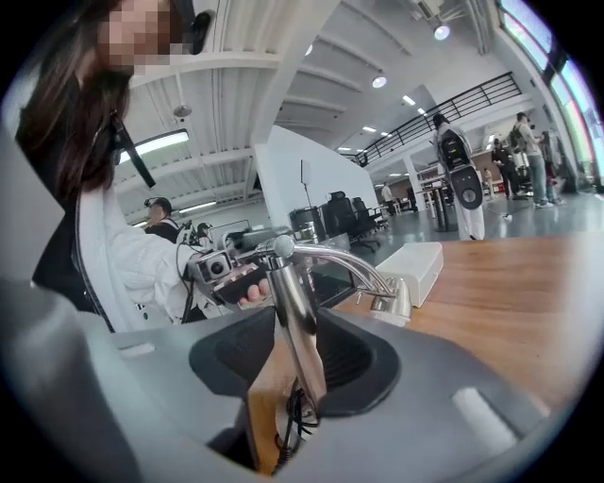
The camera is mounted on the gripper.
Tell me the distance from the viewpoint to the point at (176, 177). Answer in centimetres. 257.9 centimetres
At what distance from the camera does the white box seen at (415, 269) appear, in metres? 0.308 metres
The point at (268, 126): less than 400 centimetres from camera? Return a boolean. true
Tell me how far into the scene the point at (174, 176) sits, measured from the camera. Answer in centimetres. 250.0 centimetres
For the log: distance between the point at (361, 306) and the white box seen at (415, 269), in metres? 0.182 metres
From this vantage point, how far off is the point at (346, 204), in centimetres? 267.9 centimetres
